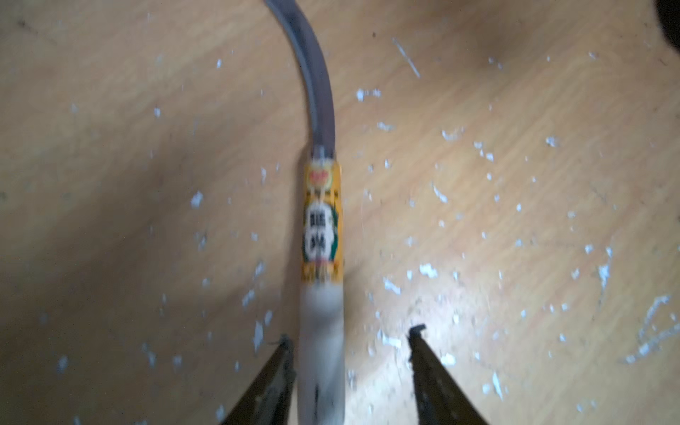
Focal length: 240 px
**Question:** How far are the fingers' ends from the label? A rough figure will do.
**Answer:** 5 cm.

